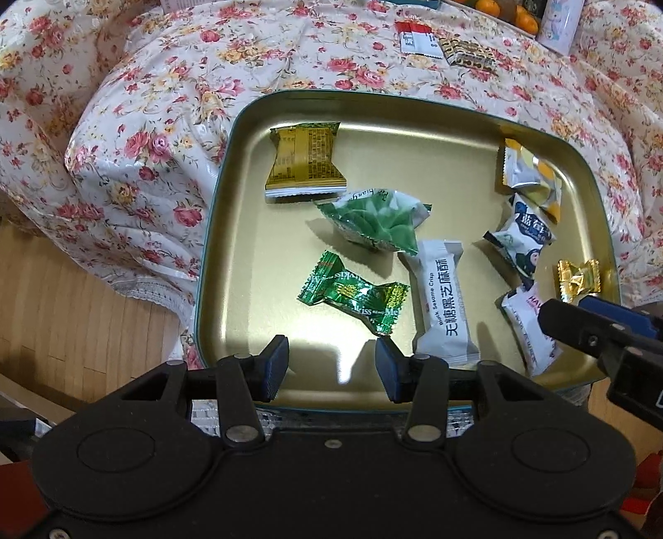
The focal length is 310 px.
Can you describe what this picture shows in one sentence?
A black gripper reaches towards a gold tray holding several individually wrapped snacks, set on a floral cloth with wooden flooring visible nearby.
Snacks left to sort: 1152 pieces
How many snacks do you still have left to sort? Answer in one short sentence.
I have 1152 pieces left to sort.
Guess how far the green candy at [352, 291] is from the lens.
~0.177m
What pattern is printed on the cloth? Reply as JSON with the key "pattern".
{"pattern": "floral"}
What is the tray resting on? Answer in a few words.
A floral-patterned cloth.
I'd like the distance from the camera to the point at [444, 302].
~0.174m
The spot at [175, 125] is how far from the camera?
~0.217m
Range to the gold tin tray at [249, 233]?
~0.199m
